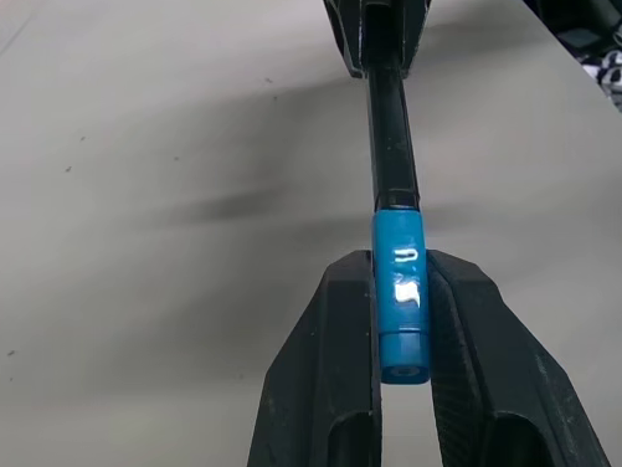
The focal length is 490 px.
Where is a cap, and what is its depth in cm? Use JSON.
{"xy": [400, 313], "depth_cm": 8.7}
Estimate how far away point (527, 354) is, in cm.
6.8
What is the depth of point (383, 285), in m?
0.091
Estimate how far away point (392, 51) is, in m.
0.139
